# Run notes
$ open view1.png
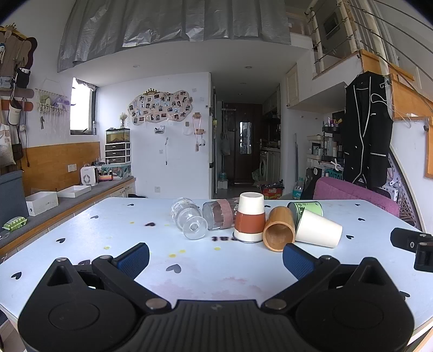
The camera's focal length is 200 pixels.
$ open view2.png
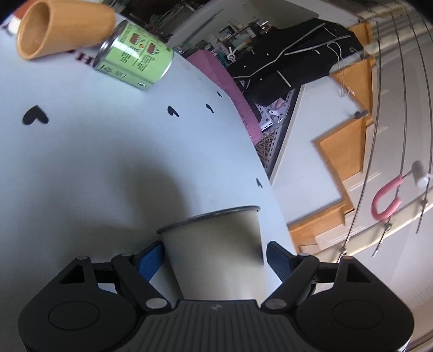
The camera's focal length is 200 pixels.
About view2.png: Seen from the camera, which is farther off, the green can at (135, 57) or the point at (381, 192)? The point at (381, 192).
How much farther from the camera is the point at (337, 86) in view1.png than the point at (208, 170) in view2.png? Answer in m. 0.83 metres.
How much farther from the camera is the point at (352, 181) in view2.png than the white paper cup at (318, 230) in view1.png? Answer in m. 0.59 metres.
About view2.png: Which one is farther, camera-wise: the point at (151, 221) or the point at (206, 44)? The point at (206, 44).
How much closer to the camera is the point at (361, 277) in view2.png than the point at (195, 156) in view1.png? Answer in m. 2.50 metres.
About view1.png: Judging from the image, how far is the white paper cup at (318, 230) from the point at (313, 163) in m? Approximately 1.70 metres.
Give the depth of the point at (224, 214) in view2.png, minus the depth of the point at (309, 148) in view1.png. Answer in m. -1.89 metres.
